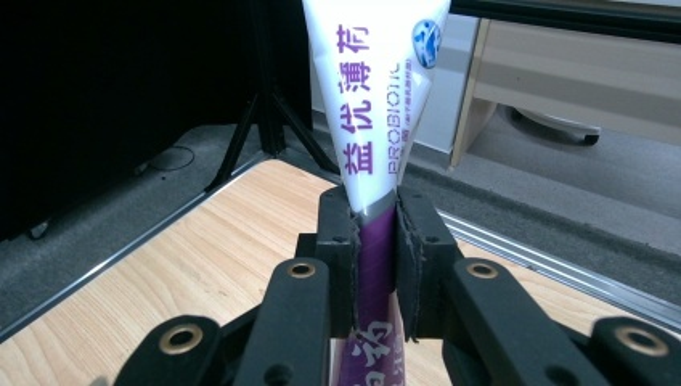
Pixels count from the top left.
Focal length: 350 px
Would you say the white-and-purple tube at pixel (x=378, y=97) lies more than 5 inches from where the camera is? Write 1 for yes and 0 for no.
0

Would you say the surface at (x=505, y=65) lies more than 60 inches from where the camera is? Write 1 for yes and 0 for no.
0

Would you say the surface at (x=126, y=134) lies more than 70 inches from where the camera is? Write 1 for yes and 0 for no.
0

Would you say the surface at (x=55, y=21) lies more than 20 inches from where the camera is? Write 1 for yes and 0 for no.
1

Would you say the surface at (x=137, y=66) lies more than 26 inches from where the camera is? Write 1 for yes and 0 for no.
1

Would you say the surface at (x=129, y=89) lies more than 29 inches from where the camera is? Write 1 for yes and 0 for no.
1

